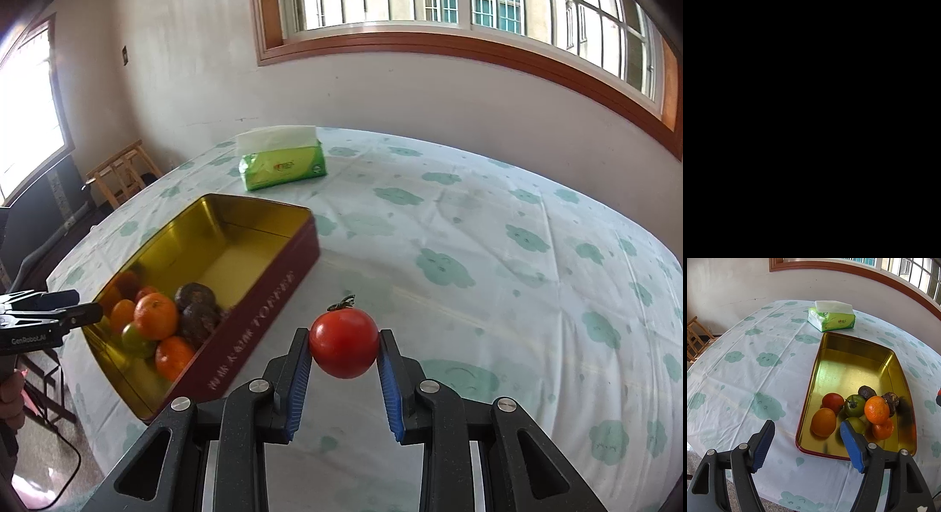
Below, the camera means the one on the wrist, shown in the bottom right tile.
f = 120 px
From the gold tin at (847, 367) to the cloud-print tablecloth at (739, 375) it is 23.2 centimetres.
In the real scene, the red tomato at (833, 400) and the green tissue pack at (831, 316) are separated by 26.2 centimetres, point to point.
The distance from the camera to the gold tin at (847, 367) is 25.2 centimetres.
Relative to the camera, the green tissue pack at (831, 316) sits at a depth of 31.0 centimetres.
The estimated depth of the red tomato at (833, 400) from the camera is 17.3 centimetres.
